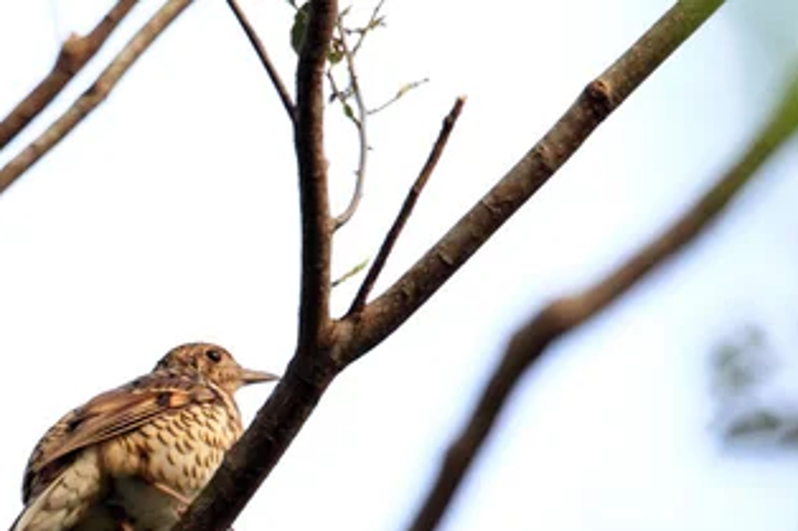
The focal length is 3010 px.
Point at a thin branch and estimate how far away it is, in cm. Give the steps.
Pixel: (407, 209)
Edge pixels: (351, 316), (463, 97)
Size in pixels = sqrt((463 - 351)^2 + (316 - 97)^2) = 246 px
Physical size ≈ 13.6 cm
Distance = focal length * physical size / size in pixels = 3010 * 13.6 / 246 = 166.4 cm
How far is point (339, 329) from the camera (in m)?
1.709
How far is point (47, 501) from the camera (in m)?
2.496
